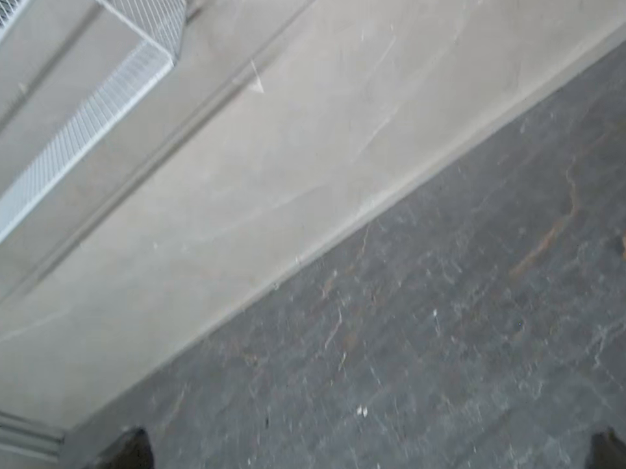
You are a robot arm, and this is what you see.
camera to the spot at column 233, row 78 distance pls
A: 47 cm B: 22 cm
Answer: A
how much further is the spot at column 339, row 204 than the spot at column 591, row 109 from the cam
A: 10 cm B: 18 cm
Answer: B
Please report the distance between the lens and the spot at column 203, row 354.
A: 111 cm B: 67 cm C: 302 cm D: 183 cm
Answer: B
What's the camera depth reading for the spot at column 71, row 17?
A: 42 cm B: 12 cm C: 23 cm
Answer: A
